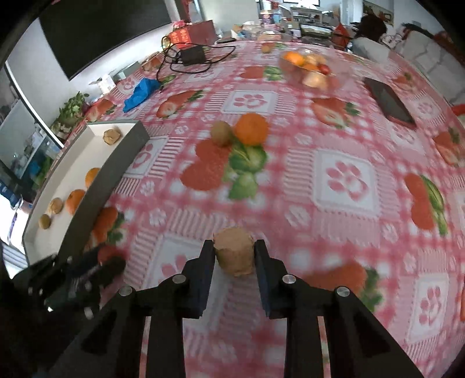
1. Viewing this photo on a small screen that starts at the top and scrolls down, which of the tan walnut or the kiwi comes into view first?
The kiwi.
2. In a camera coordinate system whose z axis points into the scene, would the tan walnut sit at a lower z than the kiwi?
Yes.
3. If fog creeps into the image from the bottom edge, which of the tan walnut or the kiwi is swallowed first?
The tan walnut.
